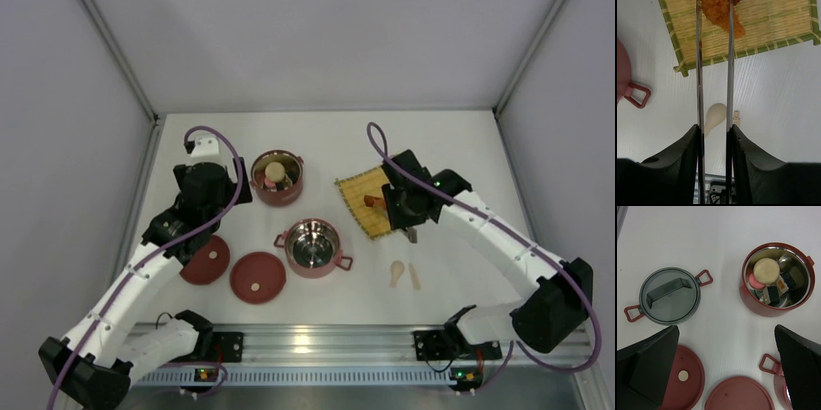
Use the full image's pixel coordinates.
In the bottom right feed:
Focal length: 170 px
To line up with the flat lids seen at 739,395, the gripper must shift right.
